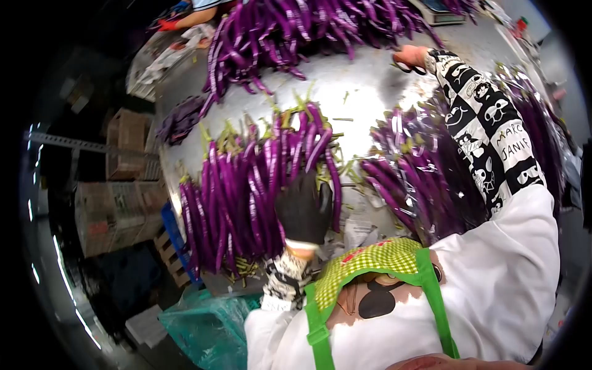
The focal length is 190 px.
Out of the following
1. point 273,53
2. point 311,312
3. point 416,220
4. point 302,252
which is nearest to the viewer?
point 311,312

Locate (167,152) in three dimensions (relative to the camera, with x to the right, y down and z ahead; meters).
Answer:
(-0.576, -0.145, 0.620)

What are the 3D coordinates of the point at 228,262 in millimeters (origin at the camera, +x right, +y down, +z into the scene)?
(-259, 246, 551)

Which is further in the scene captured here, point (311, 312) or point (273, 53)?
point (273, 53)

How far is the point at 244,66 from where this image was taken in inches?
17.58

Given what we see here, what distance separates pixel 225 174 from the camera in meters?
0.49

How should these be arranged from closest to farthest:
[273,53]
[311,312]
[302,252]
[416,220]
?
[311,312] → [302,252] → [416,220] → [273,53]

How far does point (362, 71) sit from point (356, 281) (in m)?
0.55

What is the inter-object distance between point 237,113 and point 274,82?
0.16m

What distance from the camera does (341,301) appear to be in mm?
228

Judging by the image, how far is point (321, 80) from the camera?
19.74 inches

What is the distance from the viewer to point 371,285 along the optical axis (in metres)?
0.23

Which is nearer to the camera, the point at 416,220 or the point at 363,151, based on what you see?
the point at 416,220

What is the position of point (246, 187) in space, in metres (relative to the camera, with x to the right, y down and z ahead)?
(-0.154, 0.000, 0.464)

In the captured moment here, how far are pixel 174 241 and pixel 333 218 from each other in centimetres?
119.9

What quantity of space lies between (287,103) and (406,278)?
0.53 m

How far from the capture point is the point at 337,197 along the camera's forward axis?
1.567ft

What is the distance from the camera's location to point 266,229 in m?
0.46

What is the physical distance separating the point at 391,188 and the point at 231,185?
0.41 meters

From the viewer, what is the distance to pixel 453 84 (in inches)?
8.31

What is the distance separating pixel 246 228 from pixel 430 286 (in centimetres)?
42.4

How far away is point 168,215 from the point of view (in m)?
0.95
